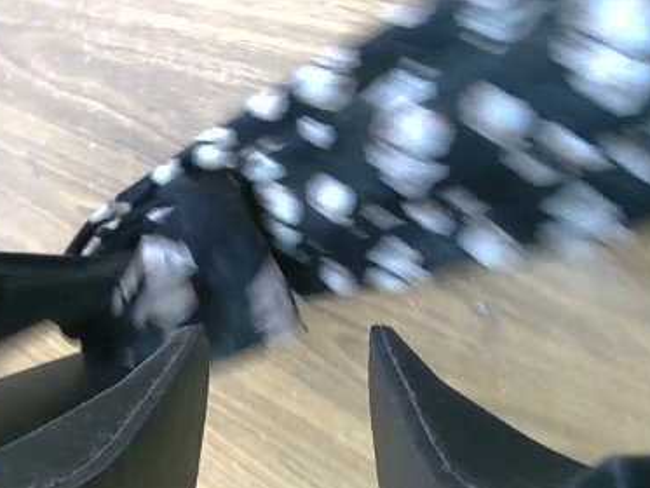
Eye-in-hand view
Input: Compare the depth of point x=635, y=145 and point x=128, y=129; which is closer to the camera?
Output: Point x=635, y=145
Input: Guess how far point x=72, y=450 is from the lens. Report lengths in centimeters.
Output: ~8.3 centimetres
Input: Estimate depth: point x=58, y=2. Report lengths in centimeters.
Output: ~26.5 centimetres
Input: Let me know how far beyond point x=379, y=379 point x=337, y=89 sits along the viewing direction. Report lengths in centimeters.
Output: ~6.5 centimetres
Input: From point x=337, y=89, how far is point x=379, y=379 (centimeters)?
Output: ~9.6 centimetres
